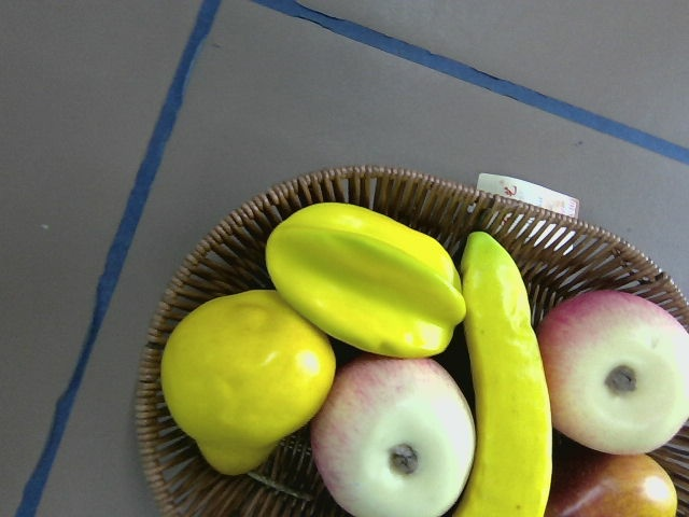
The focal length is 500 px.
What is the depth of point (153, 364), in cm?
23.9
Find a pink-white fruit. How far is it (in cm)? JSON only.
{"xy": [614, 347], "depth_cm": 23.3}
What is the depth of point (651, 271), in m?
0.274
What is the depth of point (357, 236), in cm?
22.4
